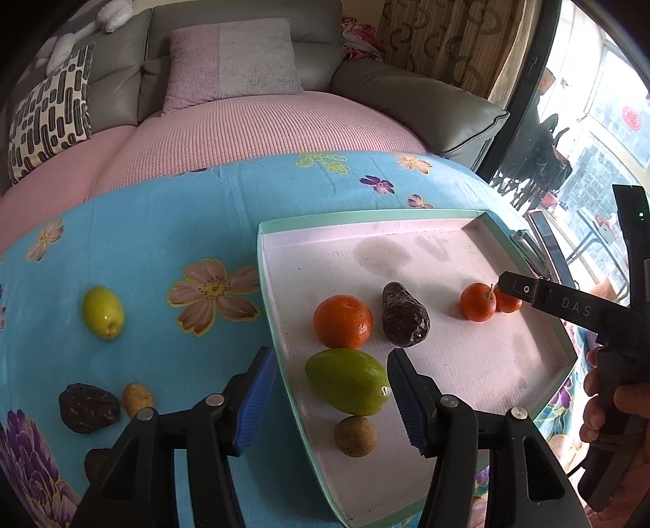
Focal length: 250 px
1. At what distance from the camera does the green mango @ (346, 381) appear? Say it as you would aloud.
Thirteen centimetres.
2. Are the camera and the surface at (376, 187) separated by more than 60 centimetres? Write 1 for yes and 0 for no.
0
3. From this vantage point, how far off is the surface at (479, 238)? Say it as you would aloud.
Twenty-nine centimetres.
4. Please report the distance between the lens and the surface at (523, 171). Say it as you would aloud.
Ninety-one centimetres.
5. Along the viewing direction, how far away is the surface at (464, 357)? Say it as you would aloud.
Eighteen centimetres.
6. Which one's nearer, the surface at (438, 280) or the surface at (389, 342)?
The surface at (389, 342).
7. Where along the depth axis is the surface at (525, 348), counting from the camera? Say it as you would aloud.
Twenty centimetres.
